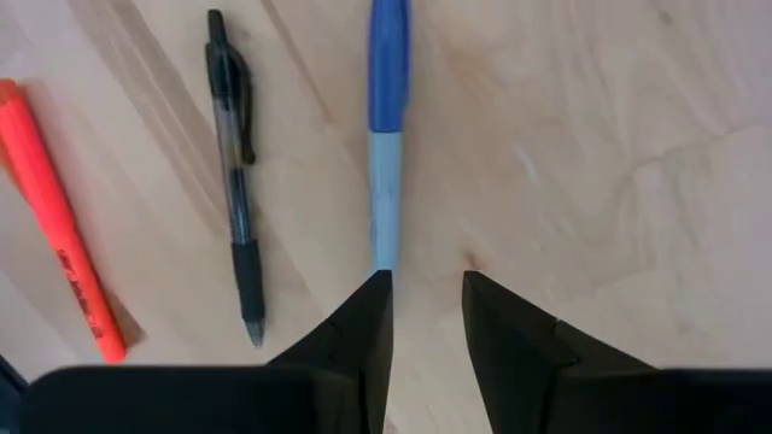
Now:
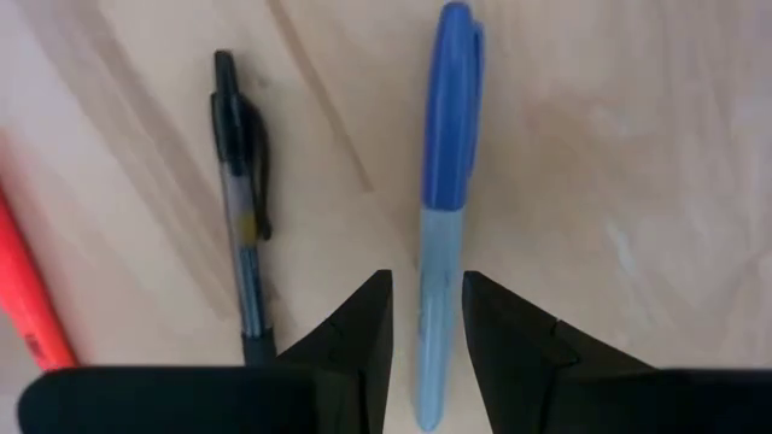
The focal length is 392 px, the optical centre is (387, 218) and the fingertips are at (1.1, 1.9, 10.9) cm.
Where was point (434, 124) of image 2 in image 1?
[374, 61]
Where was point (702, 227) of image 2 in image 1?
[587, 148]
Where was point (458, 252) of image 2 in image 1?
[399, 169]
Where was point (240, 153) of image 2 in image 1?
[229, 92]
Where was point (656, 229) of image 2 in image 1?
[552, 150]
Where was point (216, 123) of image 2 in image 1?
[210, 67]
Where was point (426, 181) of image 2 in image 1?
[370, 110]
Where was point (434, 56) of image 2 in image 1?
[370, 7]
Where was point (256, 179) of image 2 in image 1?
[242, 112]
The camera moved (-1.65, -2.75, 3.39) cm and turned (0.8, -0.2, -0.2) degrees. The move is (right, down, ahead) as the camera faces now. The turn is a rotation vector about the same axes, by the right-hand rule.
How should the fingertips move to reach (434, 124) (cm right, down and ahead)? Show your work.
In image 1: (374, 61)
Lens distortion: small
With the camera's turn undone = (374, 61) rotated by (-0.8, 0.2, 0.2) degrees = (376, 67)
Disparity in x = 376 − 434 = -58 px
Pixels from centre = 376 − 387 = -11 px
Depth = (focal length × move right − pixels from centre × move ahead) / disparity = (392 × (-1.65) − (-11) × 3.39) / (-58) = (-646.8 − (-37.29)) / (-58) = -609.51 / (-58) = 10.5 cm
Right of the camera = (x − centre x) × depth / focal length = (434 − 387) × 10.5 / 392 = 1.3 cm
Down from the camera = (y − centre y) × depth / focal length = (124 − 218) × 10.5 / 392 = -2.5 cm
Offset = (right, down, depth) − fingertips = (1.3, -2.5, 10.5) − (1.1, 1.9, 10.9) = (0.2, -4.4, -0.4) cm
Between the fingers? no
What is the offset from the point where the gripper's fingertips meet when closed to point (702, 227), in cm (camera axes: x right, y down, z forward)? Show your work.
In image 1: (587, 148)
Lens distortion: small
With the camera's turn undone = (587, 148) rotated by (-0.8, 0.2, 0.2) degrees = (588, 154)
Disparity in x = 588 − 702 = -114 px
Pixels from centre = 588 − 387 = 201 px
Depth = (focal length × move right − pixels from centre × move ahead) / disparity = (392 × (-1.65) − 201 × 3.39) / (-114) = (-646.8 − 681.39) / (-114) = -1328.19 / (-114) = 11.7 cm
Right of the camera = (x − centre x) × depth / focal length = (702 − 387) × 11.7 / 392 = 9.4 cm
Down from the camera = (y − centre y) × depth / focal length = (227 − 218) × 11.7 / 392 = 0.3 cm
Offset = (right, down, depth) − fingertips = (9.4, 0.3, 11.7) − (1.1, 1.9, 10.9) = (8.3, -1.6, 0.8) cm
Between the fingers? no
